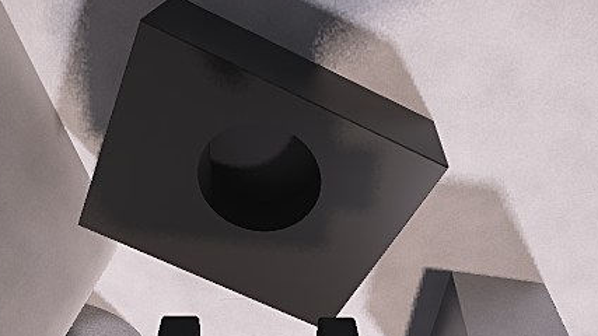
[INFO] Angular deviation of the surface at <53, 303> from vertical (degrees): 0
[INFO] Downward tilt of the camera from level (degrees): 61
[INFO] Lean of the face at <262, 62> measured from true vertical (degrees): 0
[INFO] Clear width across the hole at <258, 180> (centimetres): 4.4
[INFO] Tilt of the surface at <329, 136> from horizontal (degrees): 0
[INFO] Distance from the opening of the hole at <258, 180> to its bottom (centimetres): 2.0
